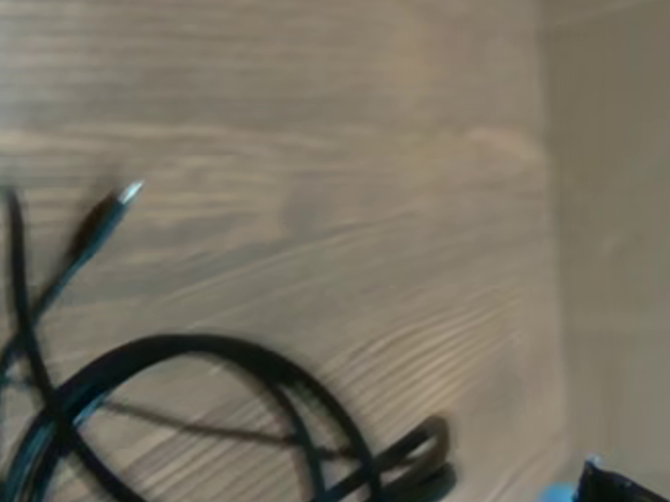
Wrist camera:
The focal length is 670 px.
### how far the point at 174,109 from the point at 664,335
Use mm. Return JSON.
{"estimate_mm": 695}

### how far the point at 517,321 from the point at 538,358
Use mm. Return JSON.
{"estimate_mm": 74}

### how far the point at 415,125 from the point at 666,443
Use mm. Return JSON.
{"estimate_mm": 545}

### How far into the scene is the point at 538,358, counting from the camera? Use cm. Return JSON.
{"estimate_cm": 80.9}

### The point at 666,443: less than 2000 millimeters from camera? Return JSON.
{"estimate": true}

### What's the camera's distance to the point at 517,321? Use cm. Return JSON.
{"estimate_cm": 76.5}

